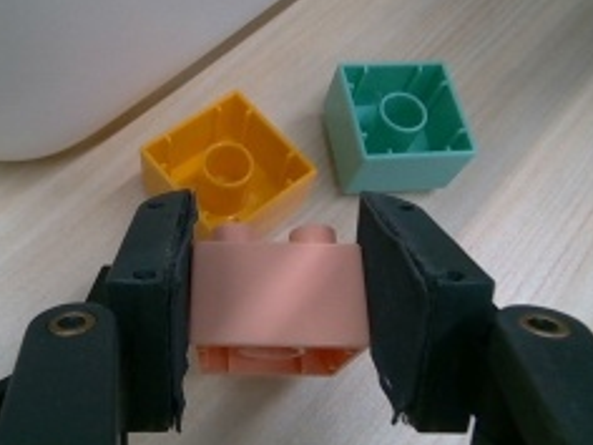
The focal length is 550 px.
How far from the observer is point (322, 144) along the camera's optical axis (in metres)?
0.17

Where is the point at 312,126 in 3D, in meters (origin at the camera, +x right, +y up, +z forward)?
(0.005, 0.030, 0.170)

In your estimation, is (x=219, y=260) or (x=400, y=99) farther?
(x=400, y=99)

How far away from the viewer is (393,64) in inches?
6.14

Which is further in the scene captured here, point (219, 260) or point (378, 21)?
point (378, 21)

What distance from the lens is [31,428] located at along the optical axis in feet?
0.17

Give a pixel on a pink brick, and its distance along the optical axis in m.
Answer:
(277, 300), 0.086 m

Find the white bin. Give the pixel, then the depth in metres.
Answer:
(11, 23), 0.096 metres

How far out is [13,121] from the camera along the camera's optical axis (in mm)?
118

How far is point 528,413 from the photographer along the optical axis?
0.06 meters

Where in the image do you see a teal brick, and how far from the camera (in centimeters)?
(395, 126), 14.8 centimeters

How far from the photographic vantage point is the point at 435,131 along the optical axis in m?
0.16

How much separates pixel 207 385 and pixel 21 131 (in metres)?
0.07

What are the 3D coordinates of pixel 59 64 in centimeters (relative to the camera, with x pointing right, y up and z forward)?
(-5.2, 3.4, 11.3)

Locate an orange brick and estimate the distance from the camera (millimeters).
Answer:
(229, 164), 137 millimeters

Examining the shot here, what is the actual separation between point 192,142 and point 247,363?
64 mm

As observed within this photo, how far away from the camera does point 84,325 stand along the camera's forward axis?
67mm

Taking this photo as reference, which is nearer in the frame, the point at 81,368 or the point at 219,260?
the point at 81,368

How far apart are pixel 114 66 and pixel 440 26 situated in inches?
4.88

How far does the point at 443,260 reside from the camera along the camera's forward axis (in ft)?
0.26

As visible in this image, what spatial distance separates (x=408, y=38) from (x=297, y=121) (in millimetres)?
56
